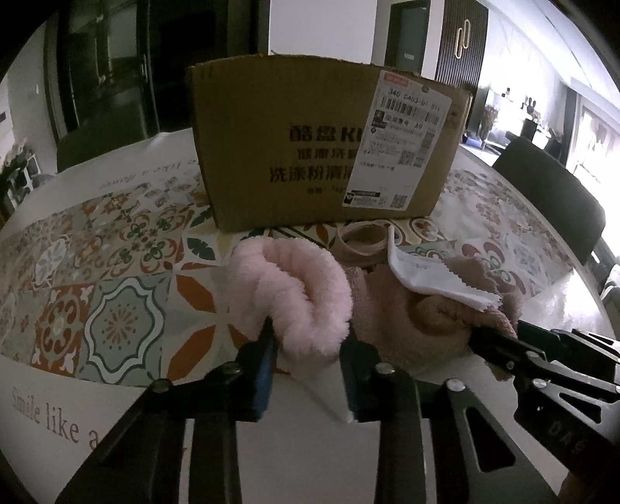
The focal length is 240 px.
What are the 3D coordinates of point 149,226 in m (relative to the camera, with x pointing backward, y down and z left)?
(-0.220, -0.041, 0.174)

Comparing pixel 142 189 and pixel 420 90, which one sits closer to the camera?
pixel 420 90

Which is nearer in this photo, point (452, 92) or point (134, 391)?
point (134, 391)

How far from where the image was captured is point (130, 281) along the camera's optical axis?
171 mm

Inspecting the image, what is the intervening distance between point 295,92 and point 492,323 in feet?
0.617

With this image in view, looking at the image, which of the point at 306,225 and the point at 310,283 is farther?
the point at 306,225

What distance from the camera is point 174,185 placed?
0.281 meters

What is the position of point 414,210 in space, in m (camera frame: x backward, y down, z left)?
(-0.234, -0.057, -0.115)

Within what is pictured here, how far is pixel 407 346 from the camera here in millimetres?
132

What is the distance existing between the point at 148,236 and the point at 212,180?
0.353 ft

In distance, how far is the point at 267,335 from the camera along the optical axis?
9.8cm

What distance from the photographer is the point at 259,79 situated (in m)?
0.117

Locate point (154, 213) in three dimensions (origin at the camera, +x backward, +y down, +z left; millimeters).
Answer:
(-237, -60, 182)

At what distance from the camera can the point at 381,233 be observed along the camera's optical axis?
0.197 metres

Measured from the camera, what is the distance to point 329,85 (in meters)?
0.127

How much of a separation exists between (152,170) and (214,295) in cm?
30.5

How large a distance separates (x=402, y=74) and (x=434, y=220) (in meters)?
0.175

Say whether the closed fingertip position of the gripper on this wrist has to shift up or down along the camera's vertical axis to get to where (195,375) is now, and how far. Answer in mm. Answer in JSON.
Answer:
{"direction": "down", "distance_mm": 36}

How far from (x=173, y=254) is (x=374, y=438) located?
21.4 centimetres

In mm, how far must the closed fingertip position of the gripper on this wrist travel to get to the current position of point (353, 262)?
73

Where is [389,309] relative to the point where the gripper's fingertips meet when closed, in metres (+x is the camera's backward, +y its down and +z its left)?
(-0.017, -0.005, -0.054)

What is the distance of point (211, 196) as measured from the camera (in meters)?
0.180

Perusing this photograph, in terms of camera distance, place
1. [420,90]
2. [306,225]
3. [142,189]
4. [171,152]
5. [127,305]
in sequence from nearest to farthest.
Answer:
[420,90] < [127,305] < [306,225] < [142,189] < [171,152]

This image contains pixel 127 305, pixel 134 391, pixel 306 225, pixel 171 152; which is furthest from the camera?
pixel 171 152

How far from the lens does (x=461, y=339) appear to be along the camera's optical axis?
11.8 cm

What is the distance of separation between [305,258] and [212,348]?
0.086m

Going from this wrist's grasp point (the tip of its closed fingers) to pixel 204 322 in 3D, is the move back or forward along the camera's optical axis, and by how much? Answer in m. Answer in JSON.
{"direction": "forward", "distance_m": 0.023}
